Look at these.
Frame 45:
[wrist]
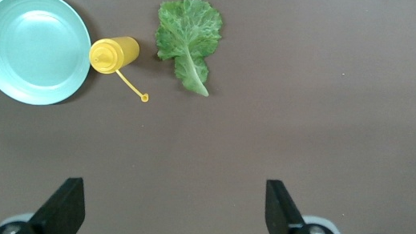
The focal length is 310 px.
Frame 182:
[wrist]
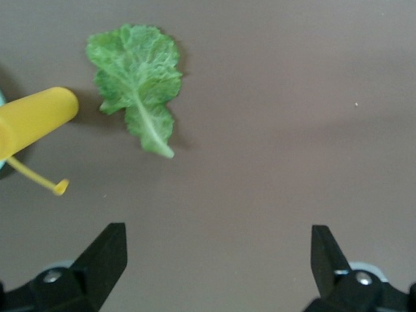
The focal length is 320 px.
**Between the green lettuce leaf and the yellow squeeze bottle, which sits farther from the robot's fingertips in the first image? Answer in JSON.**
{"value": "green lettuce leaf"}

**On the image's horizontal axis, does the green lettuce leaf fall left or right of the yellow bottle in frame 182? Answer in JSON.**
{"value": "right"}

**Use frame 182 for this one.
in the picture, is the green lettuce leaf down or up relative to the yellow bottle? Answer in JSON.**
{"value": "up"}

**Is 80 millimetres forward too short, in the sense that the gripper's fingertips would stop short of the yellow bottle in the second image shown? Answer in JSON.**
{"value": true}

